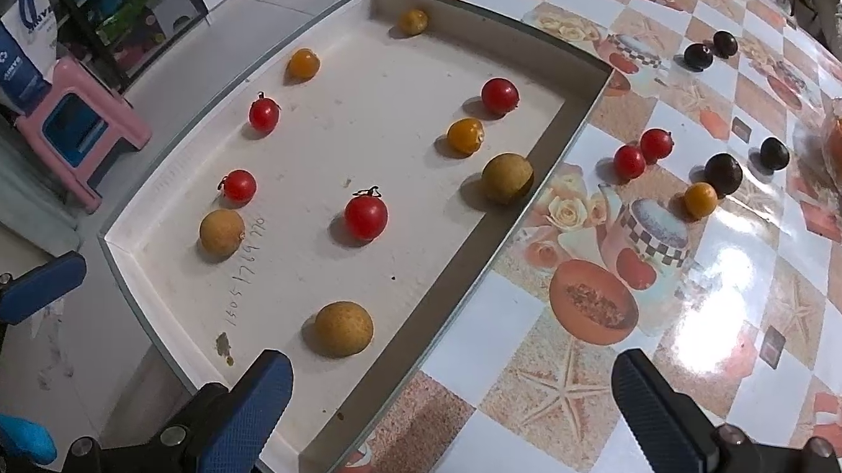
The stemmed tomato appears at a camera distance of 18.4 centimeters.
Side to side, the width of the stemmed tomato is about 2.4 centimeters.
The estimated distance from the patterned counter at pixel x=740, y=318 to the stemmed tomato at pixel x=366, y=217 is 22.7 centimeters.
